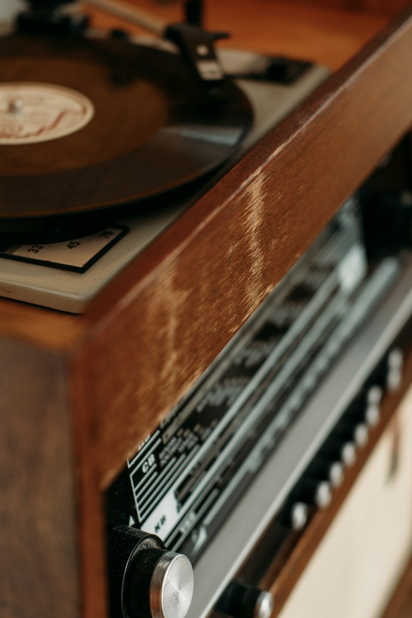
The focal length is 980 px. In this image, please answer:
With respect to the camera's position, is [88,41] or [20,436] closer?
[20,436]

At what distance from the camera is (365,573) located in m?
1.26

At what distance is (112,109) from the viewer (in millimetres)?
794

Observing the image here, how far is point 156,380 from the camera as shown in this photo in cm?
54

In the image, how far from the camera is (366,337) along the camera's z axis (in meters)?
1.07

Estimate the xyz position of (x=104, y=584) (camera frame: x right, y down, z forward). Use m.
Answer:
(-0.05, 0.15, 0.53)

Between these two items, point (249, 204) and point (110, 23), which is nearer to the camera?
point (249, 204)

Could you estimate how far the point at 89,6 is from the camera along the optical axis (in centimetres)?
115

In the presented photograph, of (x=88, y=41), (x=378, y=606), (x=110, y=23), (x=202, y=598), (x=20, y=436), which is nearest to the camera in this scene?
(x=20, y=436)

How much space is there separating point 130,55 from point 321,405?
0.38 meters

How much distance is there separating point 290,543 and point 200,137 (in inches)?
15.0

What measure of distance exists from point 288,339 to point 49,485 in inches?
19.0

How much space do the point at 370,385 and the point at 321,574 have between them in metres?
0.21

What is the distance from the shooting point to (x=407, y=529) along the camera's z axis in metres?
1.50

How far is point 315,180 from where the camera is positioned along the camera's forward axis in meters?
0.72

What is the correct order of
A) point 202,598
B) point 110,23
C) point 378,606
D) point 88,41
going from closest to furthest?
1. point 202,598
2. point 88,41
3. point 110,23
4. point 378,606

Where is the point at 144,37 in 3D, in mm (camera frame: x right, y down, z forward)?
(-67, -294, 1054)

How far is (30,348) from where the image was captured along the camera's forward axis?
0.44 meters

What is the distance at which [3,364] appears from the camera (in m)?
0.46

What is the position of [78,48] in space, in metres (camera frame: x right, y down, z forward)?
(-0.12, -0.24, 0.91)

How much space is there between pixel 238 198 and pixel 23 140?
226 mm

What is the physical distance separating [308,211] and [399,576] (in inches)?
37.0

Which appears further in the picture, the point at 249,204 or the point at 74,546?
the point at 249,204
